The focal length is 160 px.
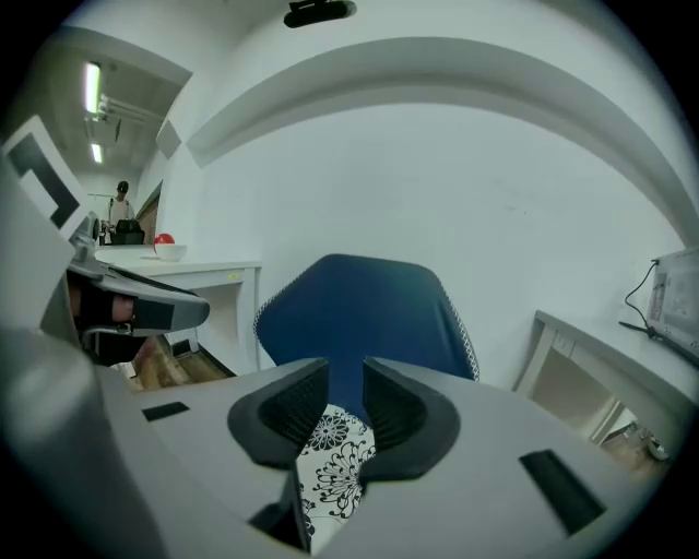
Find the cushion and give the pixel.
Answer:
[334,464]

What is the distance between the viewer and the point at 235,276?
1.605 ft

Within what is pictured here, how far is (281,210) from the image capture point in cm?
53.3

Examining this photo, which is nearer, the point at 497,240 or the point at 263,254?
the point at 497,240

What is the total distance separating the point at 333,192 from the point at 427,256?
1.058 ft

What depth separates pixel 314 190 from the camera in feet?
1.582

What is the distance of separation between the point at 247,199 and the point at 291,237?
31.4 centimetres

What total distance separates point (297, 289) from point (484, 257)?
45.3cm

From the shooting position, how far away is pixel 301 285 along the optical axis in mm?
355

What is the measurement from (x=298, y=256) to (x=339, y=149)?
367 mm

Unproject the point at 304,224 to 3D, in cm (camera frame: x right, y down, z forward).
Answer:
(-14.7, -17.0, 50.3)

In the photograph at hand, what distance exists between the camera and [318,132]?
18.05 inches

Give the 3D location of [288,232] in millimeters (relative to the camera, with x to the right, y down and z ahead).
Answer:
(-206, -153, 526)

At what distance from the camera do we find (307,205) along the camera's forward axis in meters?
0.494

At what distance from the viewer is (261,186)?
562mm

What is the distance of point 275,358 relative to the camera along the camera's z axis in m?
0.361

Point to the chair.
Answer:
(362, 317)

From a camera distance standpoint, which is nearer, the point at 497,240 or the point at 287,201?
the point at 497,240

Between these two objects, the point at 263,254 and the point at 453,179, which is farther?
the point at 263,254
